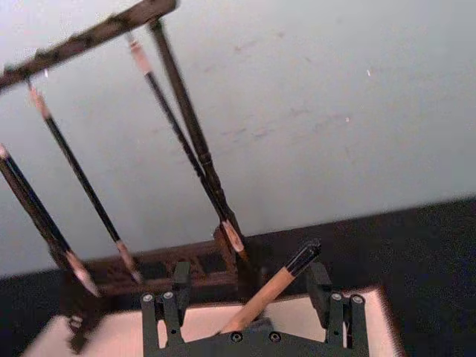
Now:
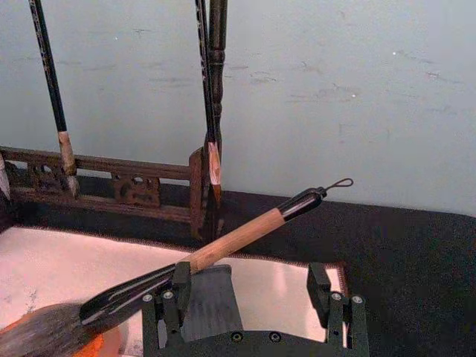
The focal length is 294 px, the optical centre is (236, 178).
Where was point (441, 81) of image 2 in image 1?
[426, 78]
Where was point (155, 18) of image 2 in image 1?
[162, 118]
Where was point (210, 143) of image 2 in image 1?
[223, 223]
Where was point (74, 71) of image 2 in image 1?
[118, 176]
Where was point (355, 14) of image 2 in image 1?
[319, 55]
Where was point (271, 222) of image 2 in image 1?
[282, 281]
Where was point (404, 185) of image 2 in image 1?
[434, 180]
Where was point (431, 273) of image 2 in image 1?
out of view
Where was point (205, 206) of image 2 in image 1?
[237, 270]
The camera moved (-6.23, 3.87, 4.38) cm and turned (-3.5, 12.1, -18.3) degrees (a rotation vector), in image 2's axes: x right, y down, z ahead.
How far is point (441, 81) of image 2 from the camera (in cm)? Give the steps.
Match in image 1: (426, 78)
Lens distortion: small
With the camera's turn undone = (426, 78) rotated by (3.5, -12.1, 18.3) degrees = (372, 120)
Shift in x = 372 - 441 = -69 px
Pixels from centre = 372 - 236 = 136 px
Depth = (focal length * move right - pixels from centre * move ahead) / shift = (294 * (-6.23) - 136 * 4.38) / (-69) = (-1831.62 - 595.68) / (-69) = -2427.3 / (-69) = 35.2 cm
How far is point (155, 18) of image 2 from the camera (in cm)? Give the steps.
Match in image 1: (162, 118)
Lens distortion: small
With the camera's turn undone = (162, 118) rotated by (3.5, -12.1, 18.3) degrees = (119, 62)
Shift in y = 62 - 18 = 44 px
Pixels from centre = 62 - 178 = -116 px
Depth = (focal length * move down - pixels from centre * move ahead) / shift = (294 * 3.87 - (-116) * 4.38) / 44 = (1137.78 - (-508.08)) / 44 = 1645.86 / 44 = 37.4 cm
